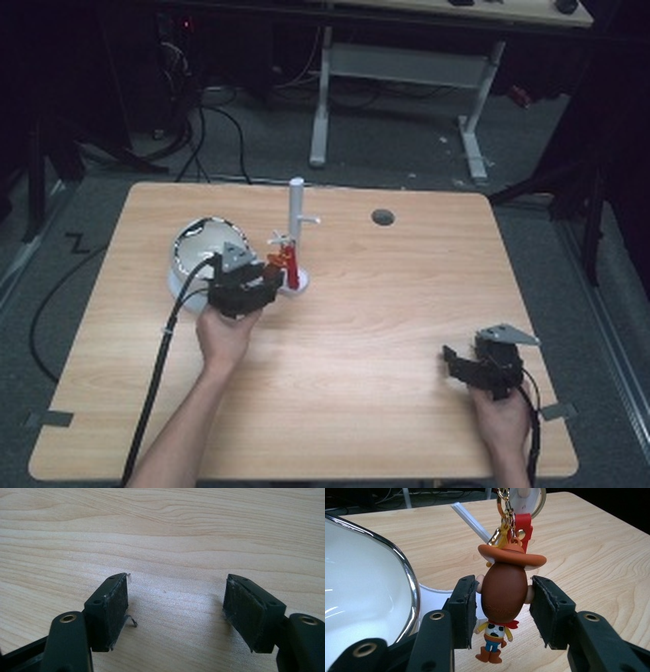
Operator: Less than 0.2 meters between the lens and the white bowl at pixel (366,591)? Reply YES or NO.
Robot: YES
Operator: Which lies at a shorter distance from the camera: point (636,529) or point (368,615)?
Robot: point (368,615)
Operator: For this image, determine the depth of point (340,577). In meters, please.
Robot: approximately 0.134 meters
Operator: Find the distance between point (457,653) and the camera. In meters, please.
Robot: approximately 0.163 meters
Operator: How far apart, point to point, are the white bowl at pixel (366,591) and point (368,615)? In meters, please.
Robot: approximately 0.023 meters
